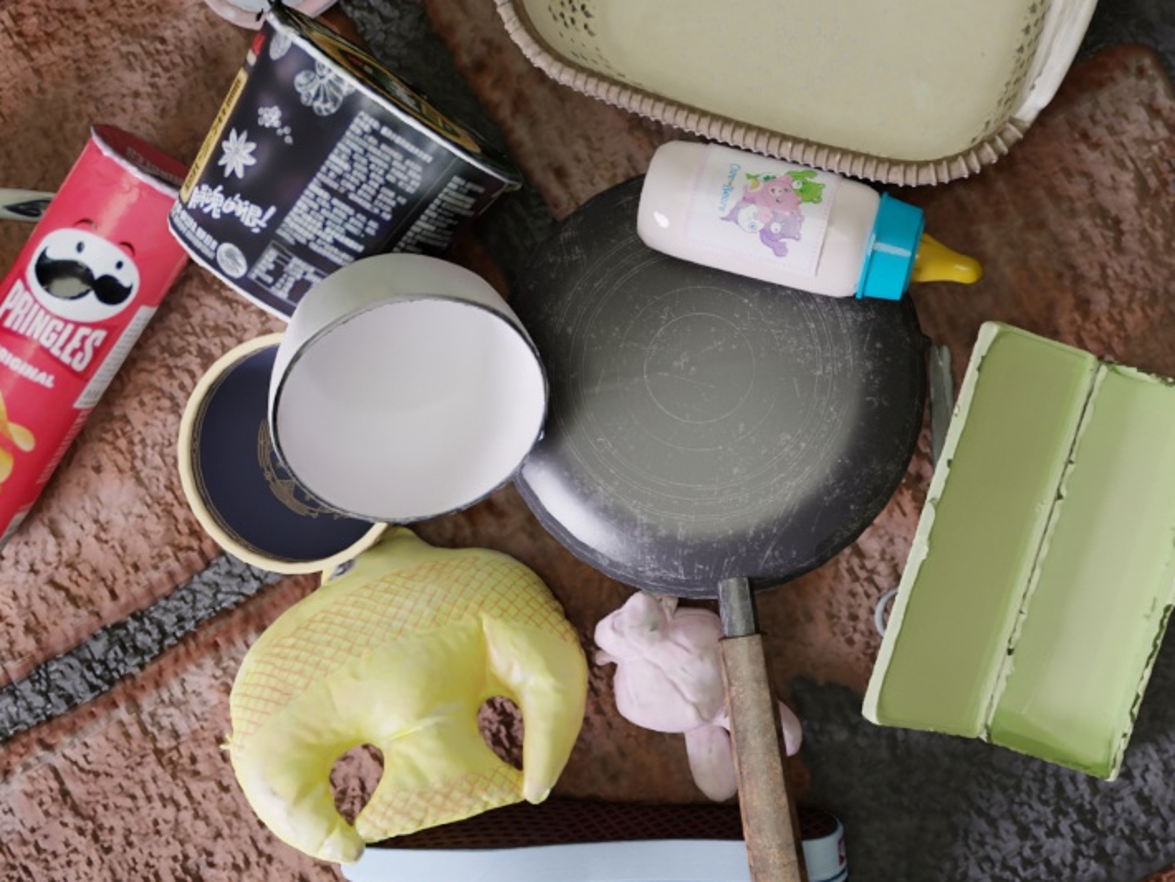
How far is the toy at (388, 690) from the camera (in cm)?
71.5
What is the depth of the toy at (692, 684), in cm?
72.0
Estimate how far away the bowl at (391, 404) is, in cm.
64.7
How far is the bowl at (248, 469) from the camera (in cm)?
73.4
